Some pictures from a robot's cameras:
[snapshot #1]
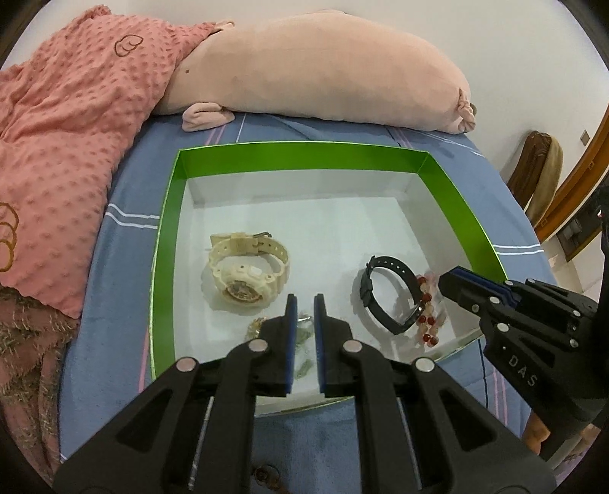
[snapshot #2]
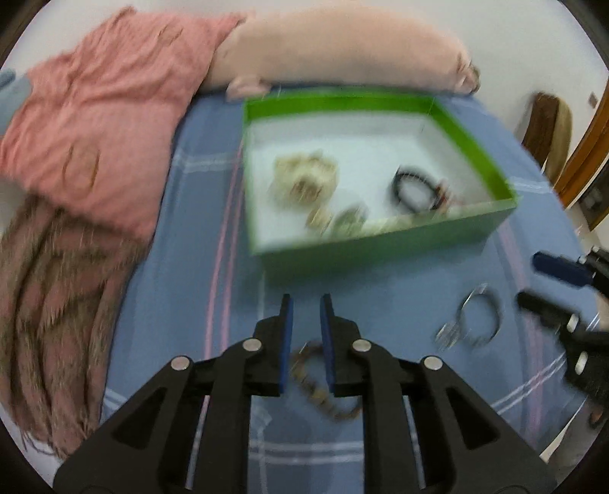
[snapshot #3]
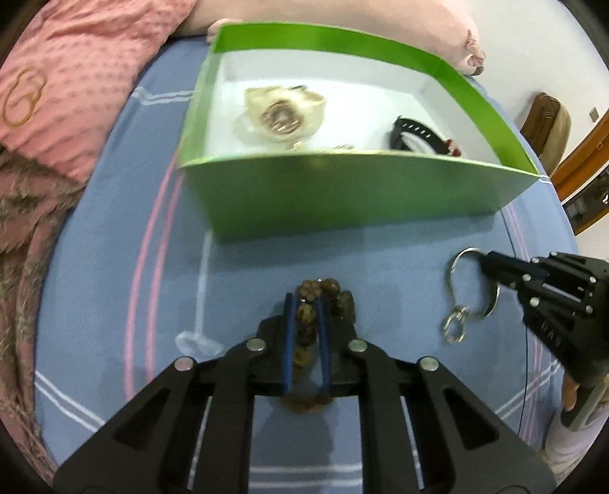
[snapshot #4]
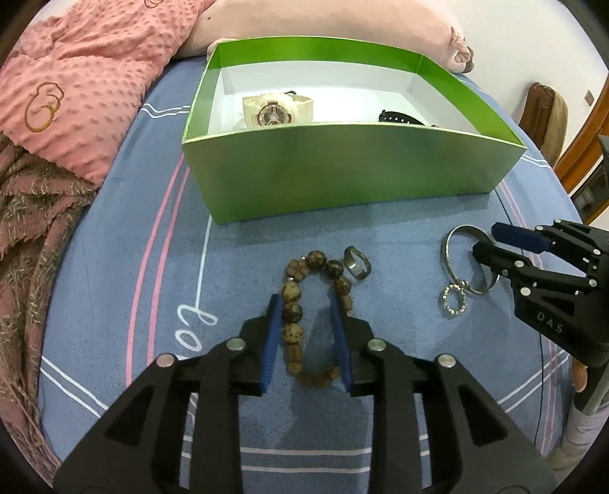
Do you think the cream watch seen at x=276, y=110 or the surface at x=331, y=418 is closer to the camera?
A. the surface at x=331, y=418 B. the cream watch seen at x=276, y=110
A
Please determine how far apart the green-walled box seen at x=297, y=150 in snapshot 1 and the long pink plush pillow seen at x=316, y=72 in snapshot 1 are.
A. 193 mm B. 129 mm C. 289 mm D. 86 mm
A
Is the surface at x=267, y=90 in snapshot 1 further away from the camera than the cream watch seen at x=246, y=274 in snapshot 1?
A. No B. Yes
B
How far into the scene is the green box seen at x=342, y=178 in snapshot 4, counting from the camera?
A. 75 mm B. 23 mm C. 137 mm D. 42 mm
C
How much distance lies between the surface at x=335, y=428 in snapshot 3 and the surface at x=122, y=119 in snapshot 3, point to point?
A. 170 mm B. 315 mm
B
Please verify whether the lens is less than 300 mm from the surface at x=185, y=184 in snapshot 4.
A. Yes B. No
A
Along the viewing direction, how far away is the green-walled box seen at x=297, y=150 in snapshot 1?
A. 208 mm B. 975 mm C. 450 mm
A
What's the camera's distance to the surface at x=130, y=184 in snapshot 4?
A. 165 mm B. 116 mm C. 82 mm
A
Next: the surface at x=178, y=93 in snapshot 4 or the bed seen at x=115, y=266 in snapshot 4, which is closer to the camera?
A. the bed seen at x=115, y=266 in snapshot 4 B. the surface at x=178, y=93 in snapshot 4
A
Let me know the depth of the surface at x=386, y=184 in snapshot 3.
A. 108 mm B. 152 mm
A
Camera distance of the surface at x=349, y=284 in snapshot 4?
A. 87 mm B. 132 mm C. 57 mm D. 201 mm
B
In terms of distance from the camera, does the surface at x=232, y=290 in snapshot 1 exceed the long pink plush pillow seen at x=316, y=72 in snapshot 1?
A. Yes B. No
B
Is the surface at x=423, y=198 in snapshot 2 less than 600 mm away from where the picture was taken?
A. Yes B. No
A
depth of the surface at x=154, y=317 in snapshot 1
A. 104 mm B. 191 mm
A
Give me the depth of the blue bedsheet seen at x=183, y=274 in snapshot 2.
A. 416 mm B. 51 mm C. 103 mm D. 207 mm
D
